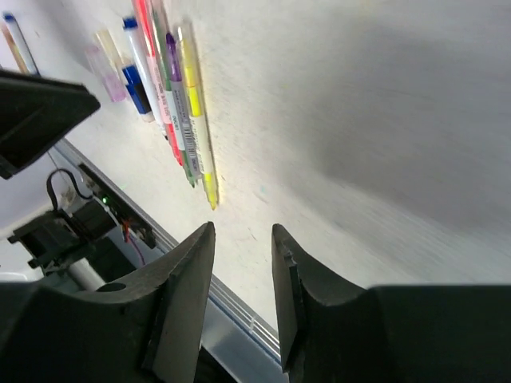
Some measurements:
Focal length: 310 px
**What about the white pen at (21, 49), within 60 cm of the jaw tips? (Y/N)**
Y.

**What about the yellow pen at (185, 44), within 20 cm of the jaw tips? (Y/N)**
Y.

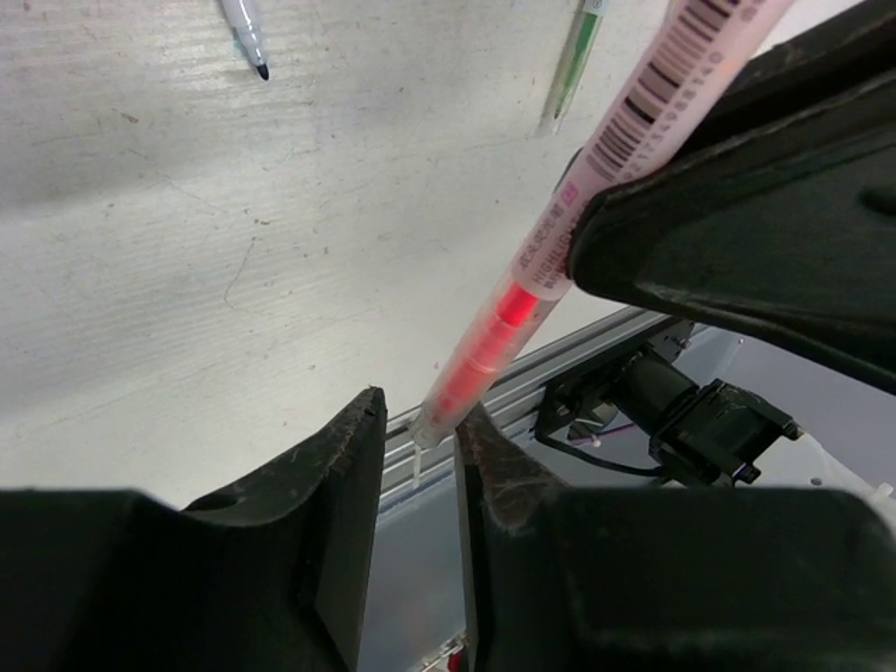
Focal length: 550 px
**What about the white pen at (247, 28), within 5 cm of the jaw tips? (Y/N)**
N.

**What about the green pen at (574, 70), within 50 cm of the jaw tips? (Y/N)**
Y.

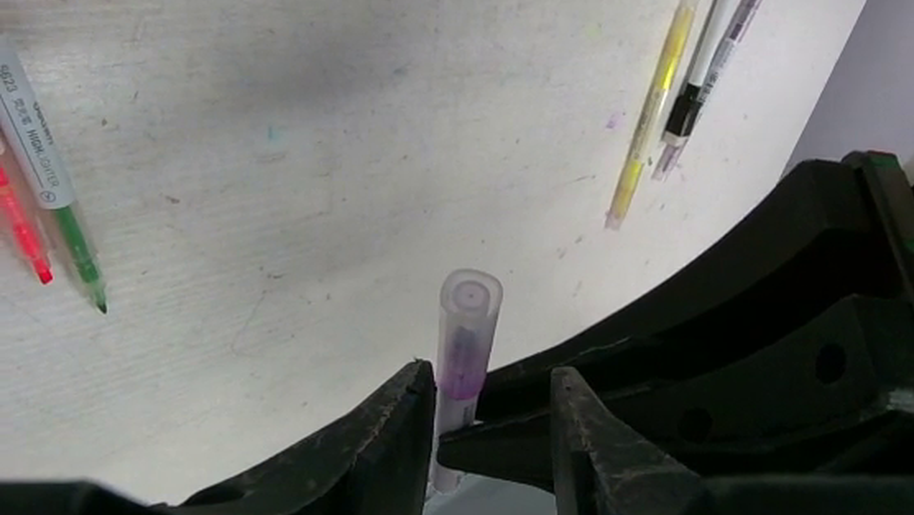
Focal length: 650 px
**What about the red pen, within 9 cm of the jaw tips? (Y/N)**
N.

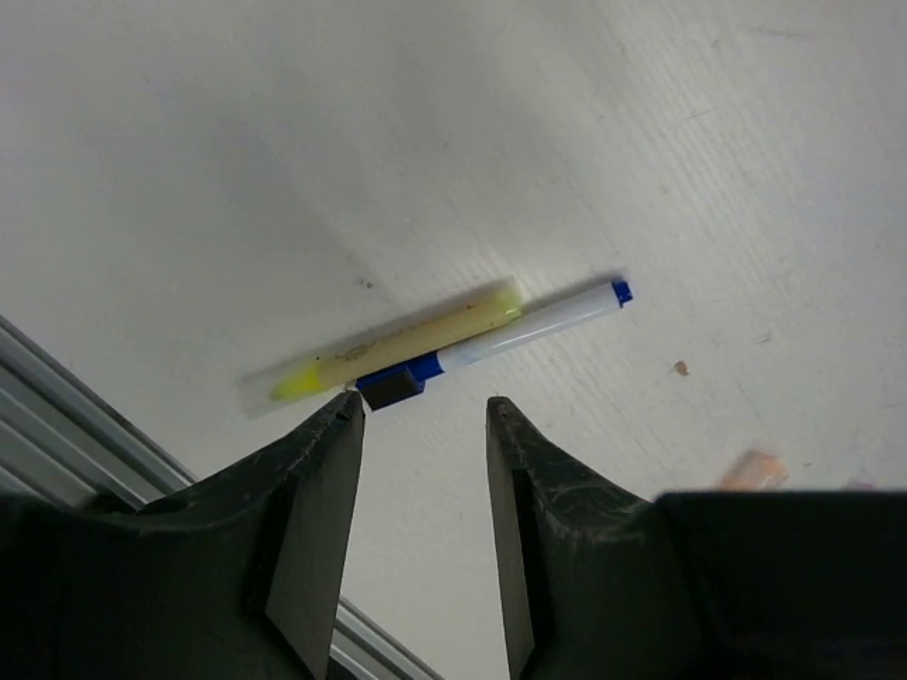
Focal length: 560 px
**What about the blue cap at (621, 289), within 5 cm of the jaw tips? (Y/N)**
N.

